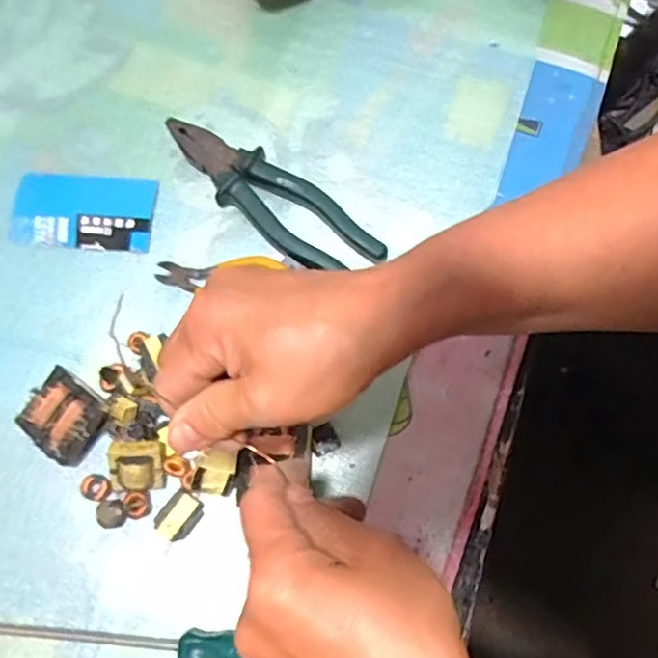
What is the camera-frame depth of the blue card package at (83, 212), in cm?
49.0
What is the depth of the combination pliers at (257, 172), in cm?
48.1
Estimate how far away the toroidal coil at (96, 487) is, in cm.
44.8
